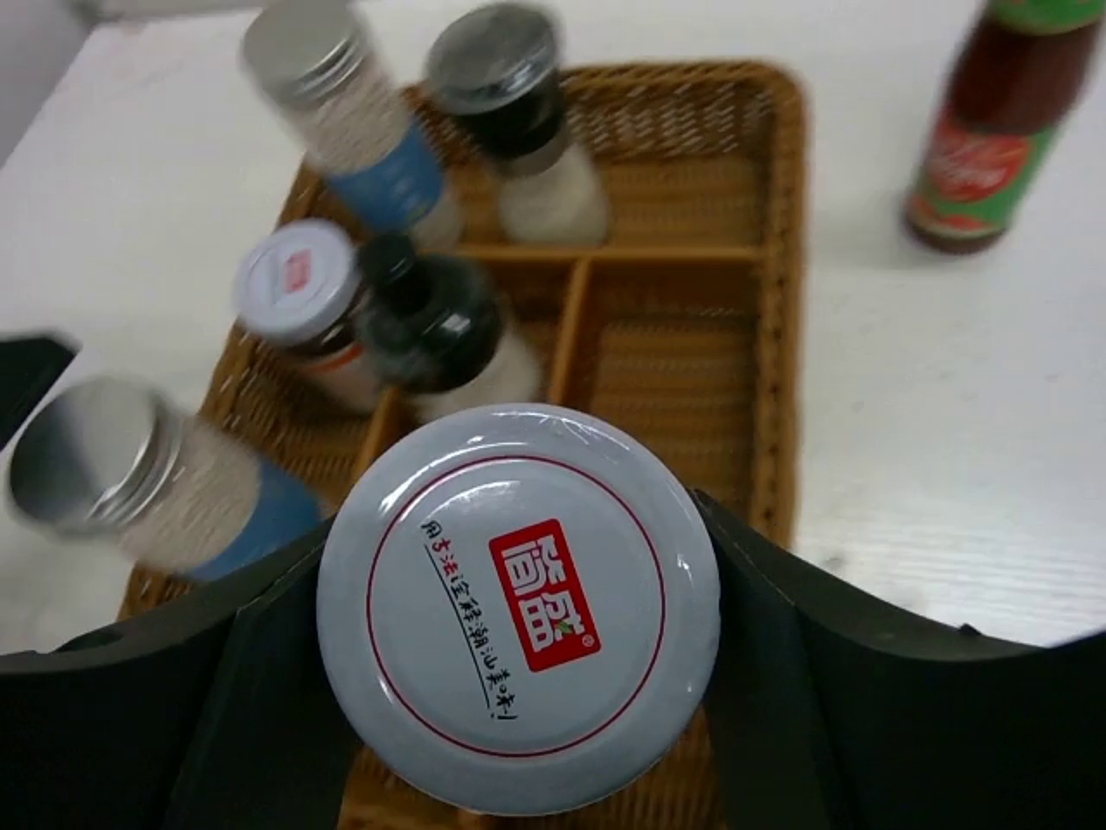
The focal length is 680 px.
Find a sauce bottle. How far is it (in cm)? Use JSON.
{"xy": [1020, 73], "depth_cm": 25.9}
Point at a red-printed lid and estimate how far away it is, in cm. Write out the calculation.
Position in the image: (521, 578)
Endpoints: (318, 609), (716, 609)
Size in pixels = 716 − 318 = 398 px
True size ≈ 5.7 cm
Distance from the camera = focal length × true size / size in pixels = 680 × 5.7 / 398 = 9.7 cm
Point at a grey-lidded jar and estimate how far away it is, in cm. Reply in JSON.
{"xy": [308, 56], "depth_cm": 29.6}
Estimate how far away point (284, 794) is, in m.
0.090
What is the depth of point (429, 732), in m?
0.095
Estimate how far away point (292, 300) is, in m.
0.312
